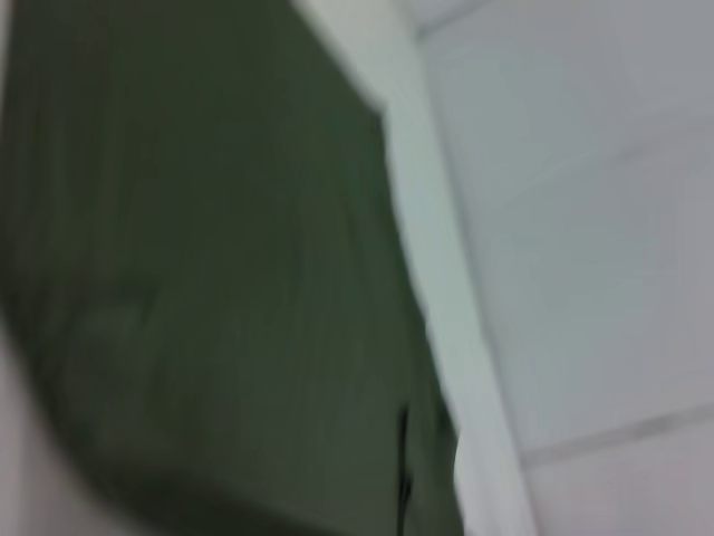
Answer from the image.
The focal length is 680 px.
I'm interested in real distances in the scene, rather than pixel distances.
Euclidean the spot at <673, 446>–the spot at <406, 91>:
24.4 in.
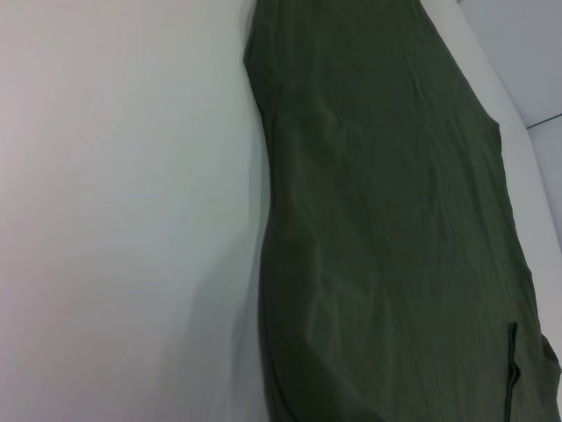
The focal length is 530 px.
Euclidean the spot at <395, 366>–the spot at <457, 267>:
7.0 in.
